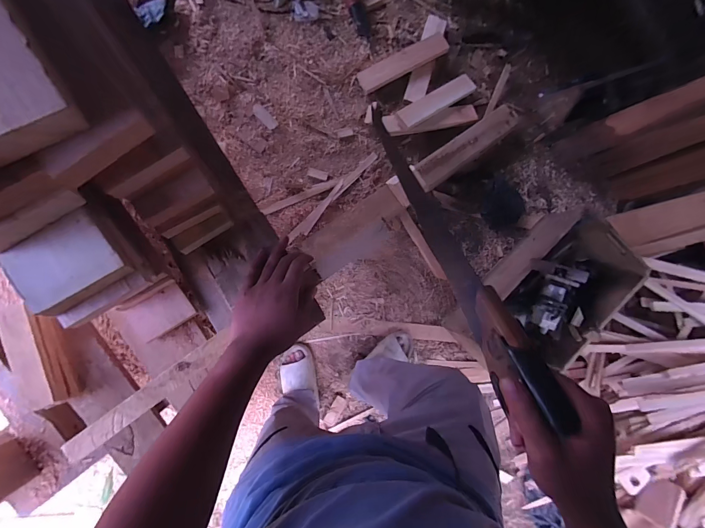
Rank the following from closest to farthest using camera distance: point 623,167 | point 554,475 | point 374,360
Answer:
1. point 554,475
2. point 374,360
3. point 623,167

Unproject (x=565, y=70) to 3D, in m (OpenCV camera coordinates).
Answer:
(0.980, -0.892, 1.559)

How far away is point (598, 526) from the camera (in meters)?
0.28

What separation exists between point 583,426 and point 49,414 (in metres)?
0.67

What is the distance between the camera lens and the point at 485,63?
1.49 metres

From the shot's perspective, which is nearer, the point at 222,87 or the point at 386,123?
the point at 222,87

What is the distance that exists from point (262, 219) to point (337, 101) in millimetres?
985

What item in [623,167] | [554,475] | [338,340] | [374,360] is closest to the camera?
[554,475]

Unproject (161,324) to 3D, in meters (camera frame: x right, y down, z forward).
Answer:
(-0.281, 0.089, 0.497)

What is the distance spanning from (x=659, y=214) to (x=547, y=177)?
42.6cm

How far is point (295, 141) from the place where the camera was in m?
1.30

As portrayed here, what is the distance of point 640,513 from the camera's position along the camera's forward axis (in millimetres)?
1191

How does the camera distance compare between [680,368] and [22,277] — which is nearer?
[22,277]

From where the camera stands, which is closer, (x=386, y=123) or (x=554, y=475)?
(x=554, y=475)

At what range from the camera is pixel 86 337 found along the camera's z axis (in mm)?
485

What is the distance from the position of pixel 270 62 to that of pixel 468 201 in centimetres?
94.9

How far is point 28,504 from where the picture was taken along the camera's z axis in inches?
18.52

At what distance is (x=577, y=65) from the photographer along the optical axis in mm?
1540

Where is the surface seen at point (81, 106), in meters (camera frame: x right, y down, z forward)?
(-0.205, -0.119, 0.255)

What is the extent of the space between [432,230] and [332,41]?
856 millimetres

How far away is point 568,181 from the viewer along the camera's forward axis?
151.3cm

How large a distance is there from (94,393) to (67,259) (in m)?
0.30

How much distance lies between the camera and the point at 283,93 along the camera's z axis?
4.275ft
